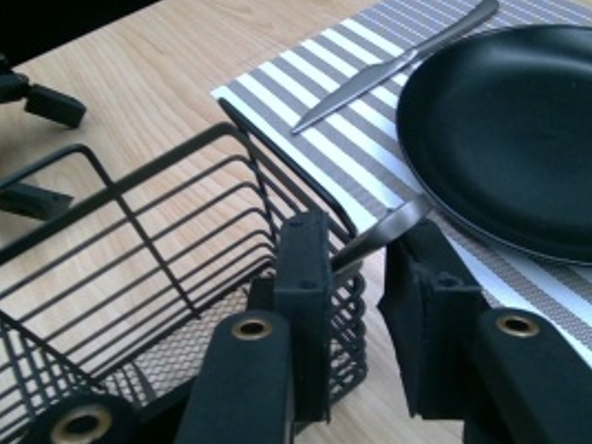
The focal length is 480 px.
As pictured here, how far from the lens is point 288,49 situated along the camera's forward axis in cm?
41.4

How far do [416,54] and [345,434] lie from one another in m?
0.29

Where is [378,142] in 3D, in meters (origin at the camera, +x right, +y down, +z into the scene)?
(0.059, -0.056, 0.336)

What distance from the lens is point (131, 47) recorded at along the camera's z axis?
0.45 m

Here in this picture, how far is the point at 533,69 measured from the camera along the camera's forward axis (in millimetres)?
344

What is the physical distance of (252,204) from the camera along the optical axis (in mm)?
317

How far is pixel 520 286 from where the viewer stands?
10.25 inches

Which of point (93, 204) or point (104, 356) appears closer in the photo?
point (93, 204)

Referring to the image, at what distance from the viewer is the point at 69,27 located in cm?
98.7

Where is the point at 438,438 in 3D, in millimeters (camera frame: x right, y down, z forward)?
(67, 102, 223)

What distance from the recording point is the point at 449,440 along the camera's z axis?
0.22 meters

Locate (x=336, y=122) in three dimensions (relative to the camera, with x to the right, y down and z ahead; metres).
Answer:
(0.030, -0.073, 0.353)

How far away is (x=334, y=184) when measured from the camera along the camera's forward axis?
0.32 metres

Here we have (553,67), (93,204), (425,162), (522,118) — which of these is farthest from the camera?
(553,67)

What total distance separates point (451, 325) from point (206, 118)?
12.95 inches

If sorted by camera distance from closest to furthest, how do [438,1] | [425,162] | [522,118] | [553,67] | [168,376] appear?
[168,376], [425,162], [522,118], [553,67], [438,1]

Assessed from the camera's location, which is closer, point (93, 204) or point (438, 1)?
point (93, 204)

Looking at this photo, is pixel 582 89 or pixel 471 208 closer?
pixel 471 208

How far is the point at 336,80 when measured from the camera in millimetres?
381

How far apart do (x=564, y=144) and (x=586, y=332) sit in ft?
0.41

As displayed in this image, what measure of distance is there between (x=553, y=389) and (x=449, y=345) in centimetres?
2.2

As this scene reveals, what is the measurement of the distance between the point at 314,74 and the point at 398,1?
125mm

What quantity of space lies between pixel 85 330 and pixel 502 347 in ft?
0.87
